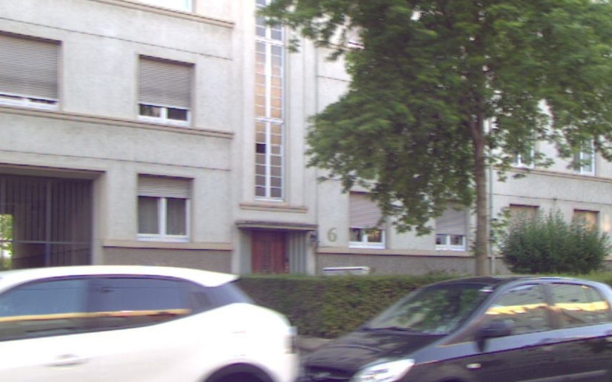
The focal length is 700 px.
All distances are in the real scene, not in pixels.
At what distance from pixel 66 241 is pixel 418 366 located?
1555 centimetres

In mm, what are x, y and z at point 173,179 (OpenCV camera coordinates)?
(-3615, -296, 18726)

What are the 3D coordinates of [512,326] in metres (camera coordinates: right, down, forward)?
(2.11, 1.34, 7.23)

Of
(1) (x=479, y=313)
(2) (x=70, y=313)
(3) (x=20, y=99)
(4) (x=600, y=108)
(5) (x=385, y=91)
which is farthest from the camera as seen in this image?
(3) (x=20, y=99)

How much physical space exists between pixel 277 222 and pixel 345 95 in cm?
954

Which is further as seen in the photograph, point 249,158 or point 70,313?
point 249,158

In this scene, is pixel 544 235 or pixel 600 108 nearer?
pixel 600 108

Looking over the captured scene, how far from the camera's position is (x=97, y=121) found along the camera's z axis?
57.4 ft

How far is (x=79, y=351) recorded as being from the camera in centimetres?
431

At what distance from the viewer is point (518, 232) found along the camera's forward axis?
21058 mm

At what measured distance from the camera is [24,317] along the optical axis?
429 cm

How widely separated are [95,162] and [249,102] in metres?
5.09

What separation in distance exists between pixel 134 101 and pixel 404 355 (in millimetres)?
14061

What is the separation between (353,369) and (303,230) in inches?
588

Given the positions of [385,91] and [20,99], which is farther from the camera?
[20,99]

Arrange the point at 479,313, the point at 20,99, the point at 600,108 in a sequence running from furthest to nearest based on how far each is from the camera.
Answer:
the point at 20,99
the point at 600,108
the point at 479,313

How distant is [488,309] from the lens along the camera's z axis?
25.2 feet

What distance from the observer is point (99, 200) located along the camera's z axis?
57.1 ft

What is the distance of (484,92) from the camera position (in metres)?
11.1

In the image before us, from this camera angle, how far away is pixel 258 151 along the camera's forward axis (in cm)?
2345

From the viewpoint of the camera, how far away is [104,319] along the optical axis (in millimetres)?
4456

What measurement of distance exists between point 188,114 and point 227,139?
1.28 metres

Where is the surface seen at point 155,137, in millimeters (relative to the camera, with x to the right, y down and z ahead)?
(-3987, -1348, 18327)
